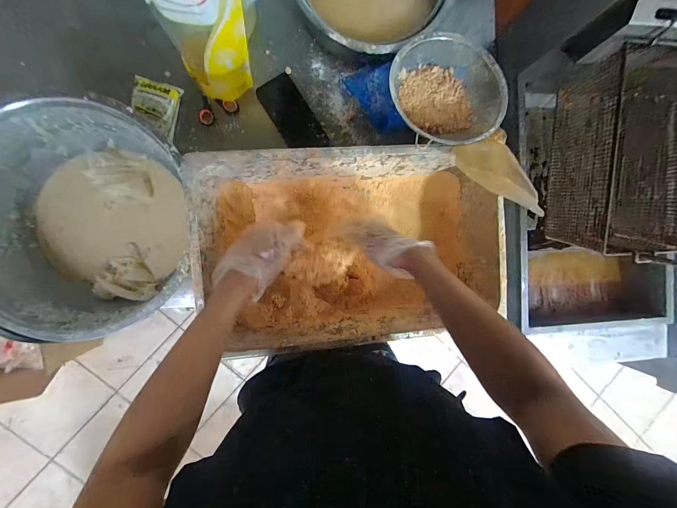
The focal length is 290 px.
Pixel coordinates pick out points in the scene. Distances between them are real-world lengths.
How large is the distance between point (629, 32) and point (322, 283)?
62.3cm

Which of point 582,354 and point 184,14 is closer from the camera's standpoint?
point 184,14

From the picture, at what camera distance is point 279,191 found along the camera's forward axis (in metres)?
0.60

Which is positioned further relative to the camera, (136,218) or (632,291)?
(632,291)

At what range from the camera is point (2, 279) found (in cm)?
47.6

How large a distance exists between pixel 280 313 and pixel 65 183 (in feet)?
1.56

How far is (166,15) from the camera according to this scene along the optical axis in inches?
16.64

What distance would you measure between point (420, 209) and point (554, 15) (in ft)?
1.35

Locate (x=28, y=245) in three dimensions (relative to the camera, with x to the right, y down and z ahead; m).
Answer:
(-0.558, -0.016, 0.526)

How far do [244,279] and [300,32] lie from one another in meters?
0.53

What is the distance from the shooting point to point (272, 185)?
23.36 inches

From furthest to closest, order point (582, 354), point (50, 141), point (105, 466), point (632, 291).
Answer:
1. point (582, 354)
2. point (632, 291)
3. point (50, 141)
4. point (105, 466)

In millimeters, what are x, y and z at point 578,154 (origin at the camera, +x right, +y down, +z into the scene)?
(476, -196, 578)

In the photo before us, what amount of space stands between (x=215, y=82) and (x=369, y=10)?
0.34 metres

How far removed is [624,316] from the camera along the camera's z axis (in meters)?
0.71

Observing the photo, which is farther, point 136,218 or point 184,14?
point 136,218

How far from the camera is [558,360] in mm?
1684

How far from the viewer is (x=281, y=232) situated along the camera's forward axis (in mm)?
470

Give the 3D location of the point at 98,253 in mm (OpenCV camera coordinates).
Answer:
(-462, 0, 562)

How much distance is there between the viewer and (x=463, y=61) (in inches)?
21.72

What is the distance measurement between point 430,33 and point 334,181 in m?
0.31

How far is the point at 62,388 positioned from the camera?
51.99 inches

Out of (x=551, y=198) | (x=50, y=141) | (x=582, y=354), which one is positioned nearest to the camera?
(x=50, y=141)
